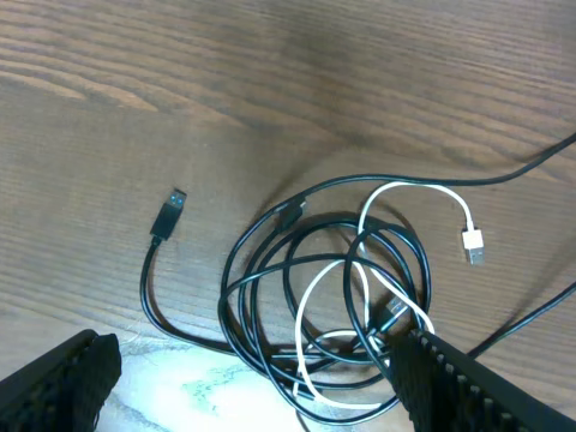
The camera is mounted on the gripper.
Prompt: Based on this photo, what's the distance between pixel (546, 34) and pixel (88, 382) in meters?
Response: about 0.435 meters

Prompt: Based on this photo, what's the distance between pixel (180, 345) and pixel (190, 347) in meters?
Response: about 0.008 meters

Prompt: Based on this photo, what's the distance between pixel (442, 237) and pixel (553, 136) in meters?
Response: about 0.134 meters

